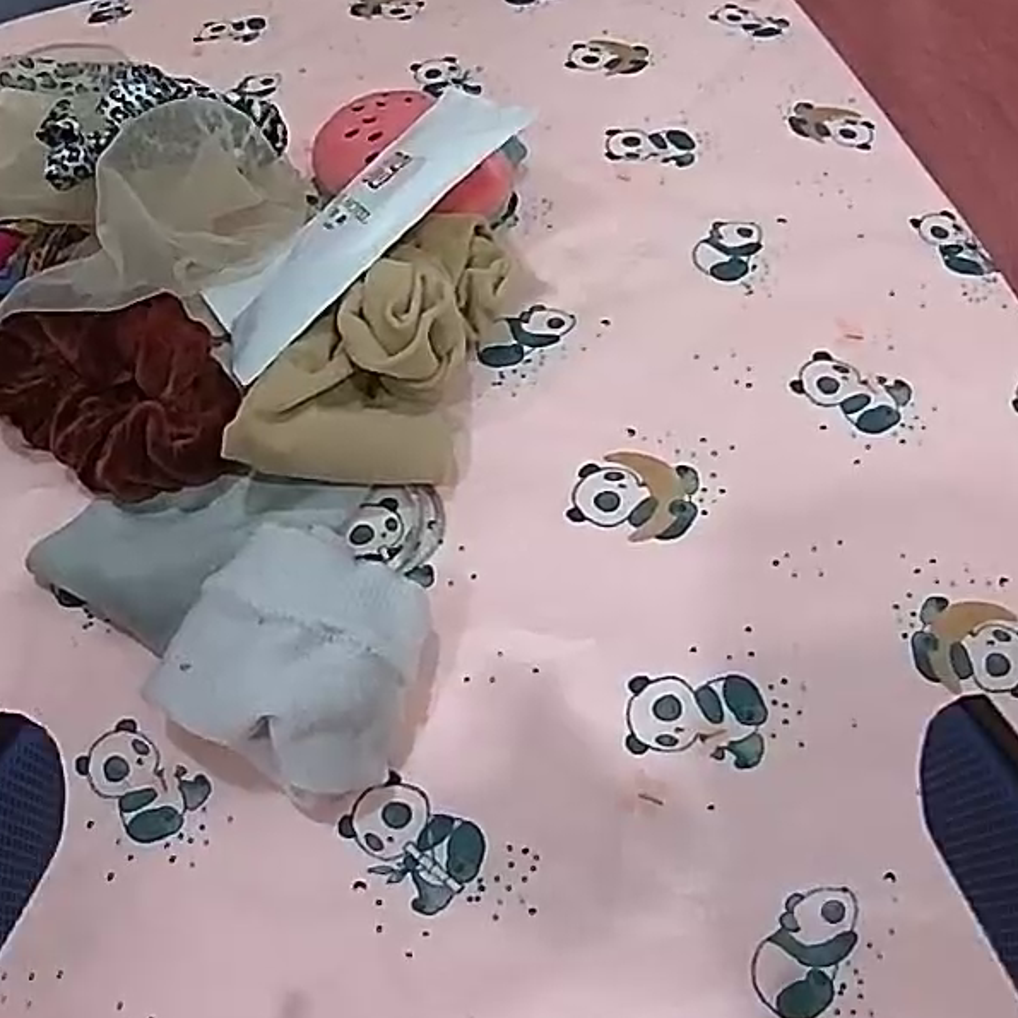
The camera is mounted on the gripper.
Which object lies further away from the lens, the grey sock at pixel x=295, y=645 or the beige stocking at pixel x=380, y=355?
The beige stocking.
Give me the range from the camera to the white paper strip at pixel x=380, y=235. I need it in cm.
About 29.9 centimeters.
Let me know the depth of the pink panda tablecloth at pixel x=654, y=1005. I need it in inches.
About 8.0 inches.
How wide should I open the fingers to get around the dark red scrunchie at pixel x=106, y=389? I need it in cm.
About 5.5 centimeters.
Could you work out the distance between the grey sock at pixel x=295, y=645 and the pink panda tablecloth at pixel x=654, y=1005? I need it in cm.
About 11.5 centimeters.
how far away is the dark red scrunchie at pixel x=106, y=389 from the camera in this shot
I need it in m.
About 0.294 meters.
